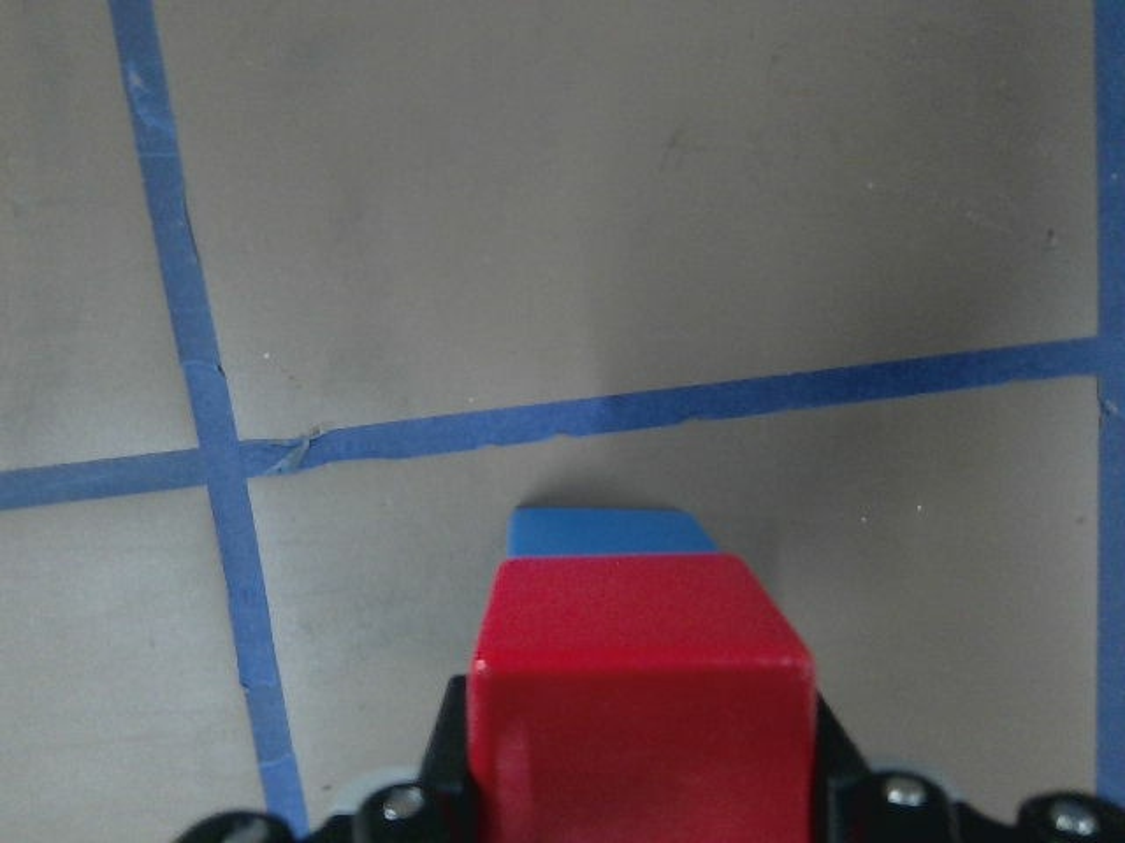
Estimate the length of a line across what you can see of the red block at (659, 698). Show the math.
Physical size ≈ 5.5 cm
Opposite edges: (468, 698), (814, 698)
Apparent size = 814 − 468 = 346 px
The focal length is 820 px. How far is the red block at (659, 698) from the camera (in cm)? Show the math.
Depth = focal length × physical size / apparent size = 820 × 5.5 / 346 = 13.0 cm
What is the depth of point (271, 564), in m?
0.21
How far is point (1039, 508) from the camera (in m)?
0.22
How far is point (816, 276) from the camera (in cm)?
20.9
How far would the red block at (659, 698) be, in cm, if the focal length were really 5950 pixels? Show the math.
Depth = focal length × physical size / apparent size = 5950 × 5.5 / 346 = 94.6 cm
